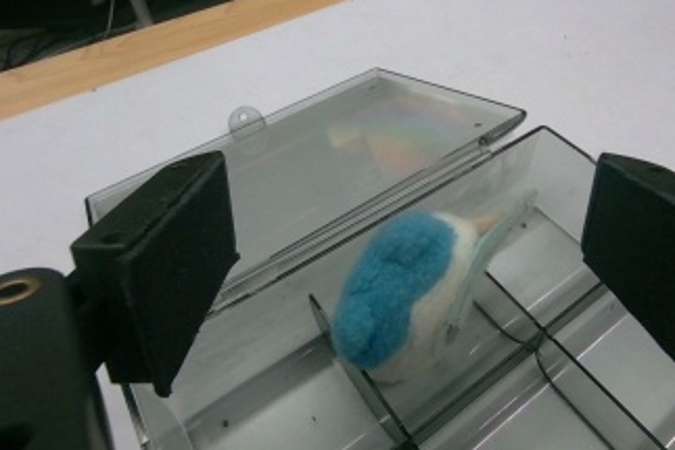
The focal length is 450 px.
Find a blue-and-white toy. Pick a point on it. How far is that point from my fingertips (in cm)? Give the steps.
Where the fingertips would meet: pixel (417, 225), depth ≈ 11.2 cm
Blue-and-white toy: pixel (404, 300), depth ≈ 14.1 cm
Ahead = object depth − fingertip depth = 14.1 − 11.2 = 2.9 cm
Right of the fingertips ≈ -0.1 cm
Down from the fingertips ≈ 2.5 cm
Distance = √(ahead² + right² + down²) = √(2.9² + (-0.1)² + 2.5²) = 3.8 cm
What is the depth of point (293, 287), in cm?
16.0
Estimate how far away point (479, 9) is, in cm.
35.4
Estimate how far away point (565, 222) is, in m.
0.21
